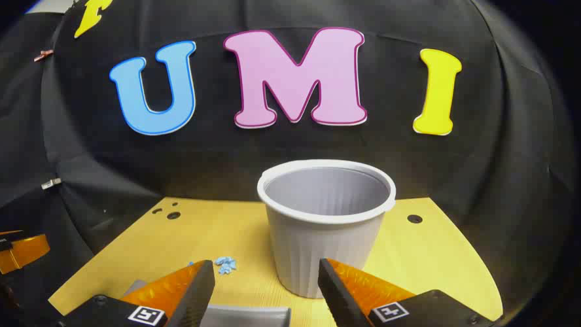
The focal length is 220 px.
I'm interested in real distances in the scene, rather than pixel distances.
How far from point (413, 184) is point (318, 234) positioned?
1.741 feet

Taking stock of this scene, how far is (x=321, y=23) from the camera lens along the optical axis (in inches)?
15.37

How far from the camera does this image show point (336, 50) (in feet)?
1.391

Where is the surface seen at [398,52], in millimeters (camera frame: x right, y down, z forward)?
(289, -322, 418)

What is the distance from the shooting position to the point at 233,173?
0.614 m

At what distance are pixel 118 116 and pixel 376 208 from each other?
0.736m

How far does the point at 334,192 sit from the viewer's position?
41.6 cm

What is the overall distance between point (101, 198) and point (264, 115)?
74.8 cm

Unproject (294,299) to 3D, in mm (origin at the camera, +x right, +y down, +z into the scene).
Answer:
(19, 297, 325)

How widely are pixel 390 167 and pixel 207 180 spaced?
1.882ft

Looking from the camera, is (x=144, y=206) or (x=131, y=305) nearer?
(x=131, y=305)

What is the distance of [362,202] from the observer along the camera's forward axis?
375 millimetres

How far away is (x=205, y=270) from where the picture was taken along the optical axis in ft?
0.374

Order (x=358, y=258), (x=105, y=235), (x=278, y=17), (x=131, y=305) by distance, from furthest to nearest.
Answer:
1. (x=105, y=235)
2. (x=278, y=17)
3. (x=358, y=258)
4. (x=131, y=305)

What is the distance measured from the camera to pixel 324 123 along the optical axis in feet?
1.709

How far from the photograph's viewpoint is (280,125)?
52.8 centimetres

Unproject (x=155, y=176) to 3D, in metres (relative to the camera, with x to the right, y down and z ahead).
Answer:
(-0.472, 0.047, 0.624)

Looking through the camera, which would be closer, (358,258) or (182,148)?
(358,258)

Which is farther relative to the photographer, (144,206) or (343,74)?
(144,206)

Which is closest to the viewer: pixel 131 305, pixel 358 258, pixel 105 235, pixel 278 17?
pixel 131 305

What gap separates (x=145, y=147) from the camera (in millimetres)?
560

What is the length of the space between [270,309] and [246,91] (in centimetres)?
54.4

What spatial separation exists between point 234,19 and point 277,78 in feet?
0.690
